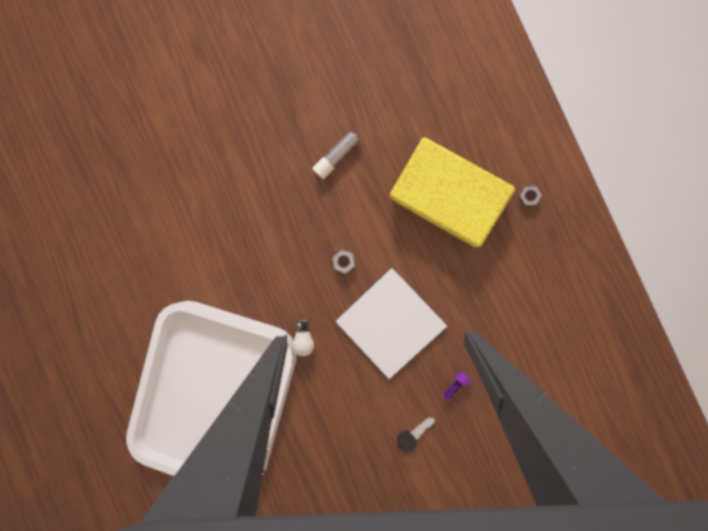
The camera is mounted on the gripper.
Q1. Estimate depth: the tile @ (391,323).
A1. 39.3 centimetres

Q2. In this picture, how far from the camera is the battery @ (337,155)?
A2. 38.4 centimetres

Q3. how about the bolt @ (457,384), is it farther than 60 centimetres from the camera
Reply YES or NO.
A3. NO

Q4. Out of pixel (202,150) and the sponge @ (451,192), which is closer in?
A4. The sponge @ (451,192)

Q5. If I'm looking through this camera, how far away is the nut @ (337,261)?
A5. 39.2 centimetres

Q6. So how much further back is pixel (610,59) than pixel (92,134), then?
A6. 79.7 centimetres

